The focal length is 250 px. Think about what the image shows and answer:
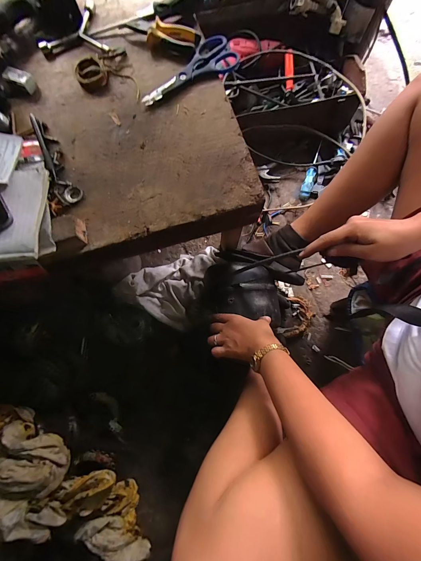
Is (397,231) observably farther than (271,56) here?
No

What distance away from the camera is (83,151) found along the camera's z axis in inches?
17.54

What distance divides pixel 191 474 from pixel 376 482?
20.56 inches

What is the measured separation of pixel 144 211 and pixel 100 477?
1.760 feet

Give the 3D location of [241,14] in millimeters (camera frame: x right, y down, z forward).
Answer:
(87, -741, 704)

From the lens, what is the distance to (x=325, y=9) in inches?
27.38

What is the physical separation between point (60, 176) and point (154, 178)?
16.1cm

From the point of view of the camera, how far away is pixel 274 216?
775 millimetres

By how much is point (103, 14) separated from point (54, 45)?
0.124m

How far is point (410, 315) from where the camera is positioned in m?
0.305

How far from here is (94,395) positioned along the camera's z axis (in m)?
0.644

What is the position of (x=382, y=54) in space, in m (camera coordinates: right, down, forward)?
(0.620, -0.812, 0.908)

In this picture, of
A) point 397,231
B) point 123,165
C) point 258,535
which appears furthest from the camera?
point 123,165

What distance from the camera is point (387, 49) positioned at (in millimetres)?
917

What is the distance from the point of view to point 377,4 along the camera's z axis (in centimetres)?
69.0

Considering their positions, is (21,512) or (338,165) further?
(338,165)

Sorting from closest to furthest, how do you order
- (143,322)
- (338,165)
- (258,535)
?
(258,535) → (143,322) → (338,165)

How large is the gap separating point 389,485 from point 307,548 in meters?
0.116

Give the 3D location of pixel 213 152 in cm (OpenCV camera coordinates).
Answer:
(0.5, -22.4, 44.3)

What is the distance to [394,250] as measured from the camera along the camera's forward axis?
33.3cm

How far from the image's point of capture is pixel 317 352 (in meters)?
0.673

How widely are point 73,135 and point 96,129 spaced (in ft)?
0.135
